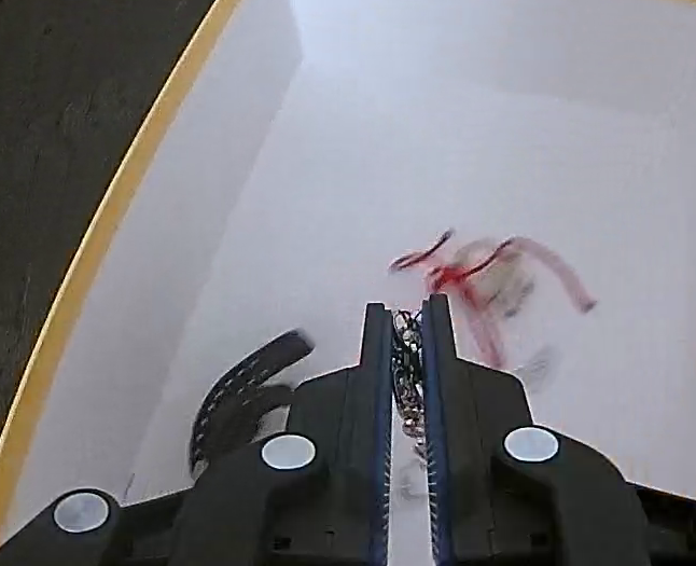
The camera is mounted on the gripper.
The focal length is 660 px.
### From the camera, how far is the spot at pixel 216,239? Measure in cm.
32.6 cm.

### Guess how far the spot at pixel 447,385 is from the lens. Measure in cm.
9.9 cm.

### The spot at pixel 246,99 vs the spot at pixel 101,344: is the first one nearer the camera? Write 1 for yes and 0 for no.
0

### Give me the depth of the spot at pixel 116,455. Measure in cm.
26.4 cm.

### Tell me the distance from the camera to the spot at pixel 631,79. Measure in cm.
31.9 cm.

